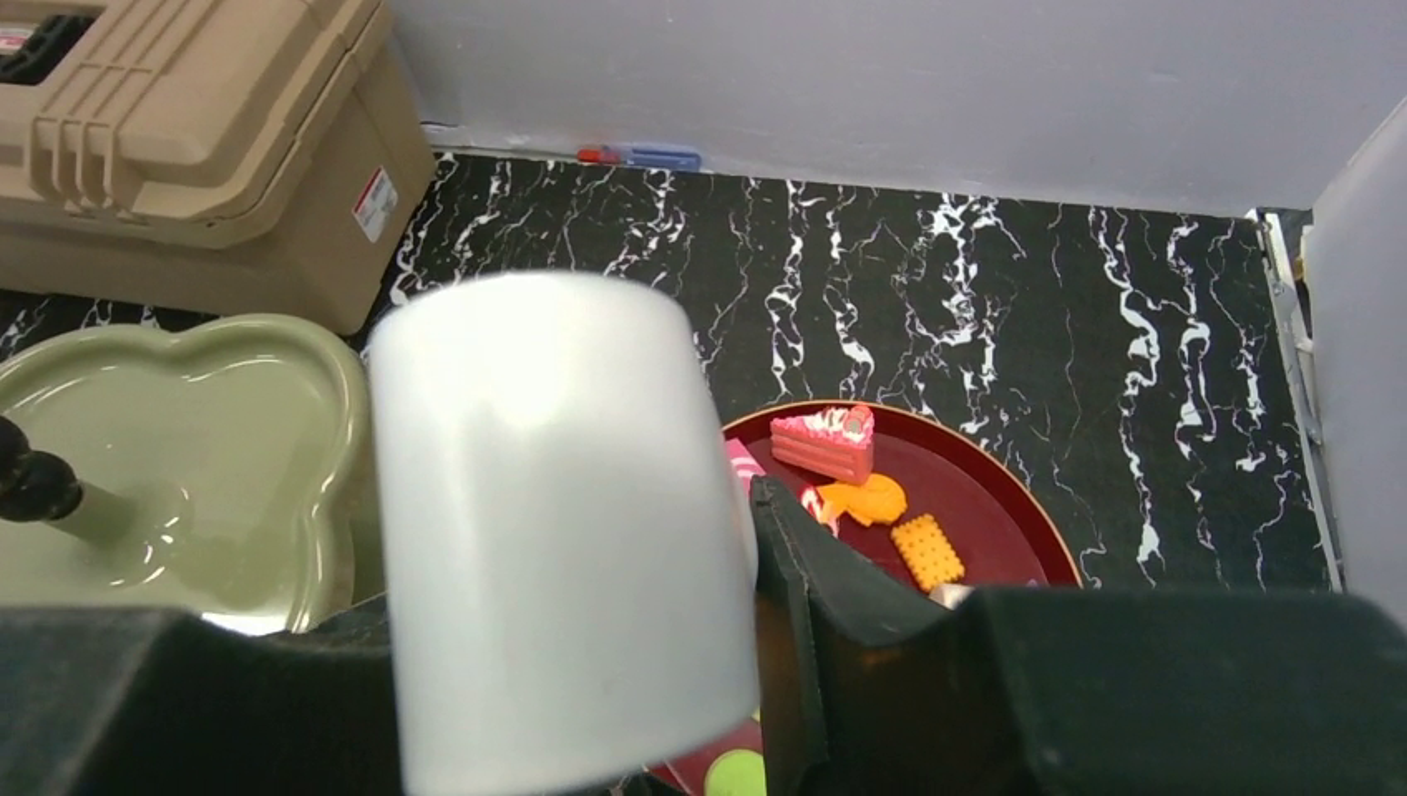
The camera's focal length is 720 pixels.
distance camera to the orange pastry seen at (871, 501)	48.7 cm
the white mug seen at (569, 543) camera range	8.1 cm
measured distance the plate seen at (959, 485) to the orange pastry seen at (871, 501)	7.0 cm
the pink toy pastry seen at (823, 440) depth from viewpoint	48.7 cm
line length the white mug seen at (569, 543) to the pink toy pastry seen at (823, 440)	41.7 cm
